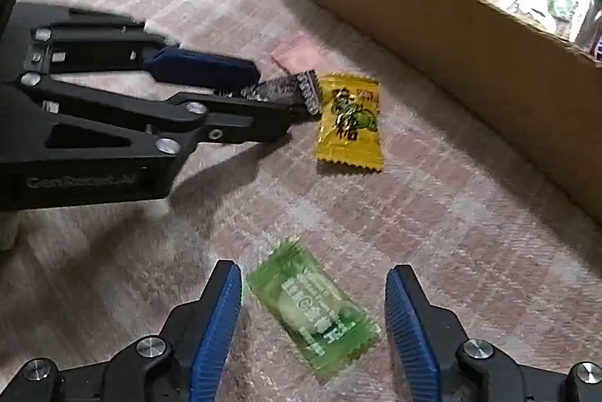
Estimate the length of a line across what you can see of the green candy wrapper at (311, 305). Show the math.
Physical size ≈ 2.3 cm
Edges: (284, 328), (337, 285)
Apparent size = √((337 − 284)² + (328 − 285)²) = 68 px
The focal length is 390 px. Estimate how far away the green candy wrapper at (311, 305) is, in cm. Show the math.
Distance from the camera = focal length × physical size / apparent size = 390 × 2.3 / 68 = 13.2 cm
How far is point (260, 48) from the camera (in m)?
0.216
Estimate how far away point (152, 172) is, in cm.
11.2
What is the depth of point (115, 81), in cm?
22.0
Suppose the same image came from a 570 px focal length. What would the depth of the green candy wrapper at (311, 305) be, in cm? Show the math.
Distance from the camera = focal length × physical size / apparent size = 570 × 2.3 / 68 = 19.3 cm
